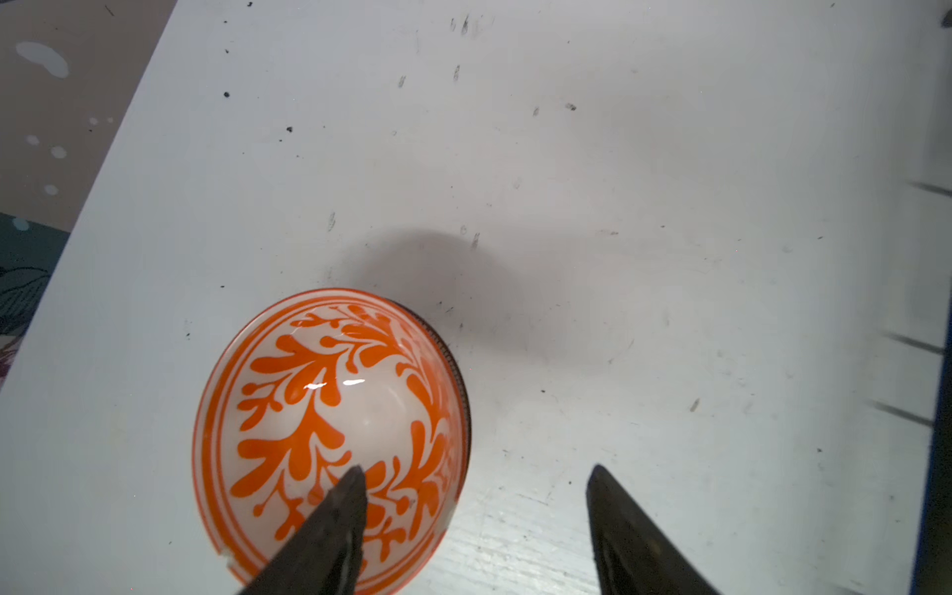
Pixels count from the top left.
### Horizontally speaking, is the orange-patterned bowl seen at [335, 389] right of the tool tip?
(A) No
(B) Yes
(A)

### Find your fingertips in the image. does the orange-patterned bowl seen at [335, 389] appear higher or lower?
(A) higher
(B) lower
(A)

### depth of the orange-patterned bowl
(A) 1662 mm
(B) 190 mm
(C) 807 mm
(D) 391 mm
(B)

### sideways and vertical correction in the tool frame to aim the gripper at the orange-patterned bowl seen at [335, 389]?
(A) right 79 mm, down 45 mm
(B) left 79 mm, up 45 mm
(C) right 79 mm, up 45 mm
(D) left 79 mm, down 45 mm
(D)

